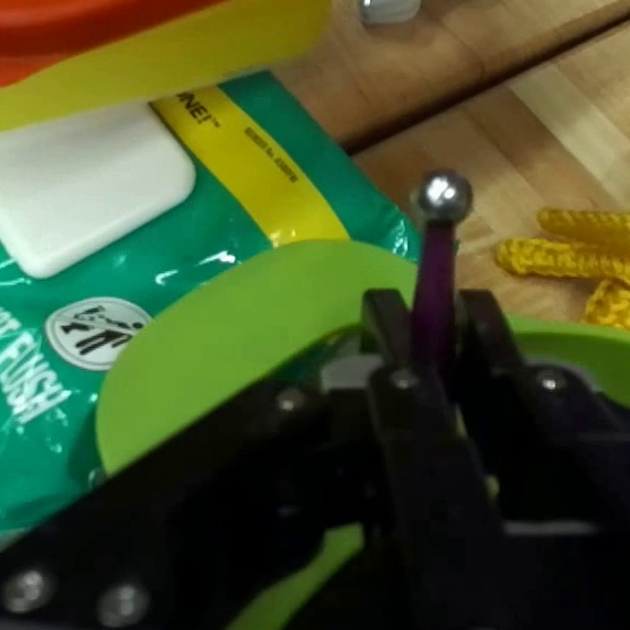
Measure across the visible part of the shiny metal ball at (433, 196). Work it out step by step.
Real size ≈ 1.1 cm
Endpoints: (412, 196), (471, 196)
Apparent size = 471 - 412 = 59 px
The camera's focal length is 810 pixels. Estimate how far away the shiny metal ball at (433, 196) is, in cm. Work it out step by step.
Distance = focal length * real size / apparent size = 810 * 1.1 / 59 = 15.1 cm
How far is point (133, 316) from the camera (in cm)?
23.2
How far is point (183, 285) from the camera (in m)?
0.241
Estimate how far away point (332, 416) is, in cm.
12.3
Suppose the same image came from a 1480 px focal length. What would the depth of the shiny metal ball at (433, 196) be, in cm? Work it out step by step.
Distance = focal length * real size / apparent size = 1480 * 1.1 / 59 = 27.6 cm
